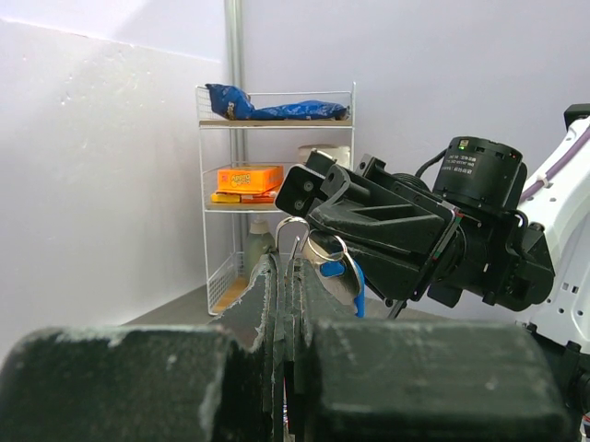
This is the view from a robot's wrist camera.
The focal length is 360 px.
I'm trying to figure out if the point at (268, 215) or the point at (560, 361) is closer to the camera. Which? The point at (560, 361)
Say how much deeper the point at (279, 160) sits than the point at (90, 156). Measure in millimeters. Roughly 270 millimetres
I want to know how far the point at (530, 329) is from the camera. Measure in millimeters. Roughly 449 millimetres
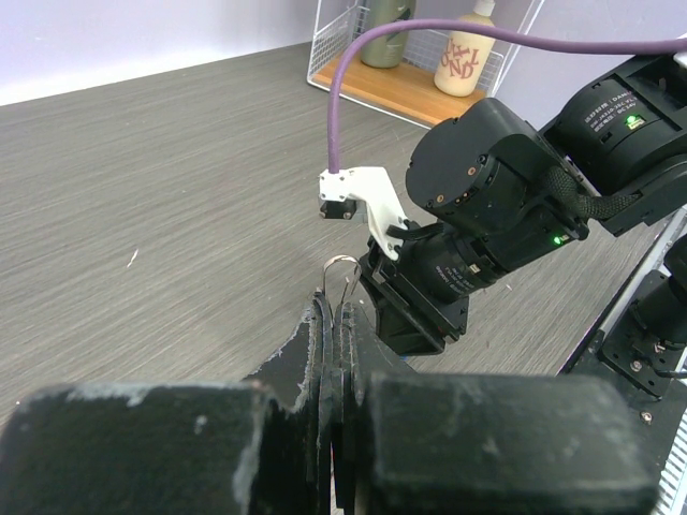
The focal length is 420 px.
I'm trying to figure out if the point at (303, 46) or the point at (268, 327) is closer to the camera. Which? The point at (268, 327)
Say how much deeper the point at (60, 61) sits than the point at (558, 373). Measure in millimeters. Roughly 140 millimetres
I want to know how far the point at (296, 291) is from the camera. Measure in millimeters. Roughly 439 millimetres
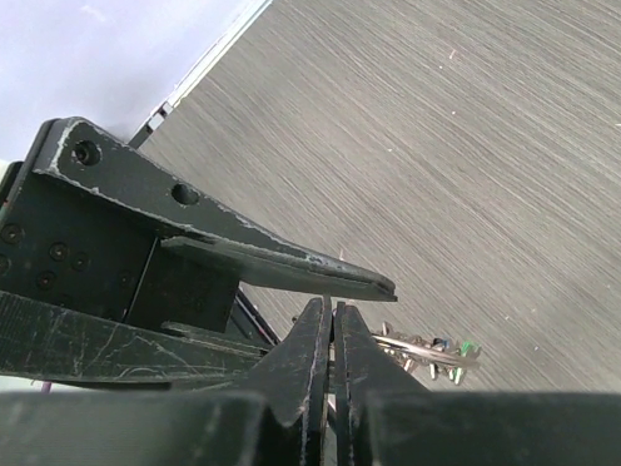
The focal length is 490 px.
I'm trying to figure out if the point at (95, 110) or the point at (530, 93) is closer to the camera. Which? The point at (530, 93)
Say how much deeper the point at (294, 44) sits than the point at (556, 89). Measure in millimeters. Roughly 141 millimetres
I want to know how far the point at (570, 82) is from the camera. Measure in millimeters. Roughly 445 millimetres
